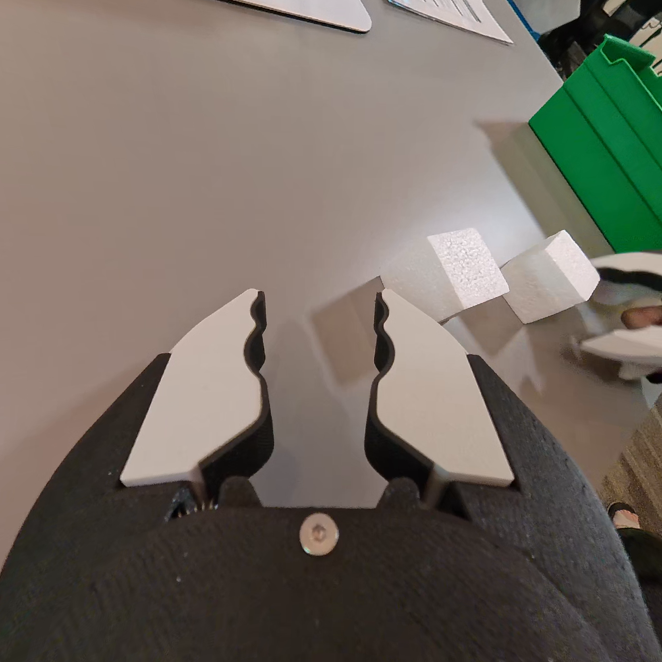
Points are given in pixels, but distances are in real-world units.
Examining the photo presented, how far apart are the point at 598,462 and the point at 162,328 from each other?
1.079ft

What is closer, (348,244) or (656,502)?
(348,244)

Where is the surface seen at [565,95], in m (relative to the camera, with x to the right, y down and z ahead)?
(0.290, -0.294, 0.390)

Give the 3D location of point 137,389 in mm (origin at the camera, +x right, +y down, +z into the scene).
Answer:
(-49, 14, 80)

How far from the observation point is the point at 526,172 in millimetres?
381

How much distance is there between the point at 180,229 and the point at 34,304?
0.238 feet

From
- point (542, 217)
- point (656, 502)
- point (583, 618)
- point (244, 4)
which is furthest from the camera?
point (656, 502)

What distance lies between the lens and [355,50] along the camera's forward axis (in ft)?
1.002

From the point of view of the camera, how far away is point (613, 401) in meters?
0.301

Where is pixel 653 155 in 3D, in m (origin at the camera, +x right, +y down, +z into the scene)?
(0.353, -0.194, 0.349)

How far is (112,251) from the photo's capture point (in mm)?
152

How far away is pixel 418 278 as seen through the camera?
19.6 cm

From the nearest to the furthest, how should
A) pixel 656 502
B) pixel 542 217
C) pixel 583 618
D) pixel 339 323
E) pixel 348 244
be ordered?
1. pixel 583 618
2. pixel 339 323
3. pixel 348 244
4. pixel 542 217
5. pixel 656 502

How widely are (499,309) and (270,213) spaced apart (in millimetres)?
202

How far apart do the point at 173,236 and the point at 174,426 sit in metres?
0.131

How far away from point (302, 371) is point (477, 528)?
0.429 feet

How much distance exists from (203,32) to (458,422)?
0.310m

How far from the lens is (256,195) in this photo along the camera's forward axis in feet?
0.657

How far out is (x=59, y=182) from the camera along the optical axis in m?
0.151

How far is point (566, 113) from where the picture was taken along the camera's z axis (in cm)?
39.5

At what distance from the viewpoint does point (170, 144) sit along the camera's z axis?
0.603ft

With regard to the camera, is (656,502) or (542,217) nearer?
(542,217)
